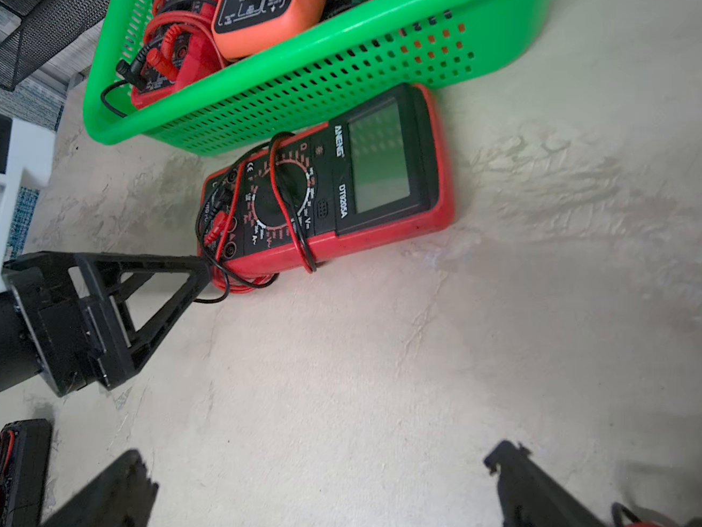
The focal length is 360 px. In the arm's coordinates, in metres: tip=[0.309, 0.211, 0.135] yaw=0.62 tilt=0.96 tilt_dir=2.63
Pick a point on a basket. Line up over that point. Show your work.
Basket: pixel (442, 31)
Spot straight below the gripper: (442, 448)
Offset right in the picture ~ 0.040 m
Offset up in the picture ~ 0.182 m
Picture right, in the arm's axes = (cos(yaw), sin(yaw)) = (cos(0.62), sin(0.62)) = (0.814, 0.581)
Picture up, in the arm's axes = (-sin(yaw), cos(yaw)) = (-0.581, 0.814)
Move = offset right * picture right + offset up * picture up = 0.040 * (0.814, 0.581) + 0.182 * (-0.581, 0.814) = (-0.073, 0.171) m
Goal = tip + move = (0.309, 0.211) + (-0.073, 0.171) = (0.236, 0.382) m
Length of the move = sqrt((-0.073)**2 + 0.171**2) = 0.186 m
Lined up before moving (within 0.02 m)? 0.186 >= 0.02, so no
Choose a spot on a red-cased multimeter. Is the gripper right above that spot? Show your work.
Red-cased multimeter: pixel (364, 171)
Spot straight below the gripper: (442, 448)
Offset right in the picture ~ -0.020 m
Offset up in the picture ~ 0.143 m
Picture right, in the arm's axes = (cos(yaw), sin(yaw)) = (cos(0.62), sin(0.62)) = (0.814, 0.581)
Picture up, in the arm's axes = (-sin(yaw), cos(yaw)) = (-0.581, 0.814)
Move = offset right * picture right + offset up * picture up = -0.020 * (0.814, 0.581) + 0.143 * (-0.581, 0.814) = (-0.099, 0.105) m
Goal = tip + move = (0.309, 0.211) + (-0.099, 0.105) = (0.210, 0.316) m
Length of the move = sqrt((-0.099)**2 + 0.105**2) = 0.144 m
Lined up (within 0.02 m)? 0.144 >= 0.02, so no
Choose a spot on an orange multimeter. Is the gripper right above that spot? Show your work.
Orange multimeter: pixel (268, 10)
Spot straight below the gripper: (442, 448)
Offset right in the picture ~ -0.054 m
Offset up in the picture ~ 0.232 m
Picture right, in the arm's axes = (cos(yaw), sin(yaw)) = (cos(0.62), sin(0.62)) = (0.814, 0.581)
Picture up, in the arm's axes = (-sin(yaw), cos(yaw)) = (-0.581, 0.814)
Move = offset right * picture right + offset up * picture up = -0.054 * (0.814, 0.581) + 0.232 * (-0.581, 0.814) = (-0.179, 0.157) m
Goal = tip + move = (0.309, 0.211) + (-0.179, 0.157) = (0.130, 0.368) m
Length of the move = sqrt((-0.179)**2 + 0.157**2) = 0.238 m
Lined up (within 0.02 m)? 0.238 >= 0.02, so no
